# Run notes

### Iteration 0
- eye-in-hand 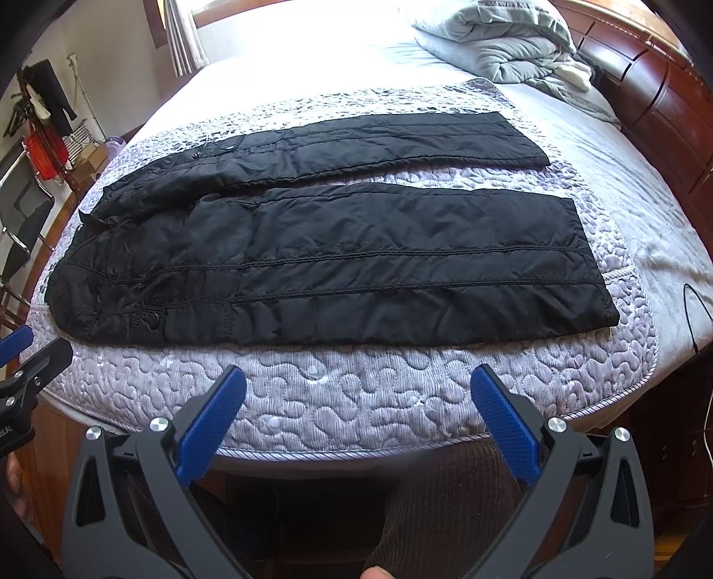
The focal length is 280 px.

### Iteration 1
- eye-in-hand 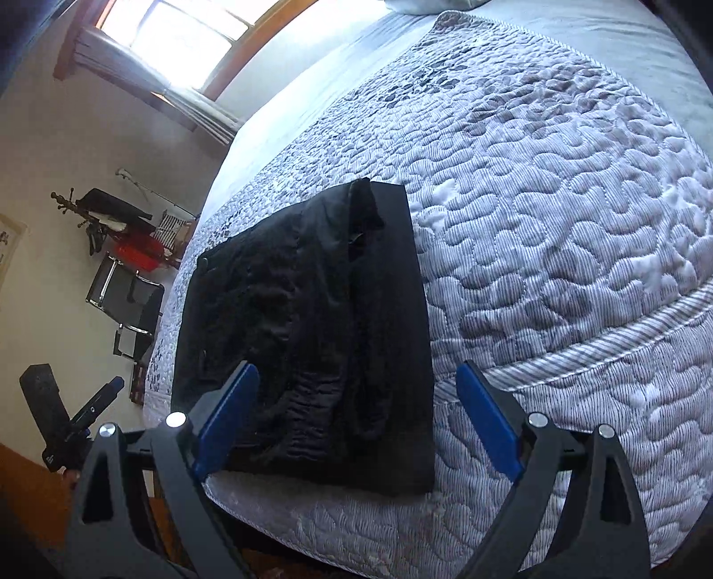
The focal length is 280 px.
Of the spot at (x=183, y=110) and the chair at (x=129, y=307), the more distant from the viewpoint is the chair at (x=129, y=307).
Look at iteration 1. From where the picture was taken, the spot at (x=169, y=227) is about 2124mm away.
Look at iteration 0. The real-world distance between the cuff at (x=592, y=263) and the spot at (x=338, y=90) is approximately 712mm.
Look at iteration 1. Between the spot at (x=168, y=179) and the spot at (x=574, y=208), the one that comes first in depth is the spot at (x=574, y=208).
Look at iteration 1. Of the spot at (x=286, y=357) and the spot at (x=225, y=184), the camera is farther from the spot at (x=225, y=184).
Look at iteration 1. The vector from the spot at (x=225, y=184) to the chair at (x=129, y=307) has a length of 1605mm.
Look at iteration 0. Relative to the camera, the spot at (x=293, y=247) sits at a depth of 292mm.
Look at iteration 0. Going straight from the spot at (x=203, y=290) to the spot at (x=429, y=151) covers 368mm.
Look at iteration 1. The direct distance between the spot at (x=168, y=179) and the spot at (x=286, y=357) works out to 2885mm.
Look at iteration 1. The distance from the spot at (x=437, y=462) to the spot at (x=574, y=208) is 179mm.
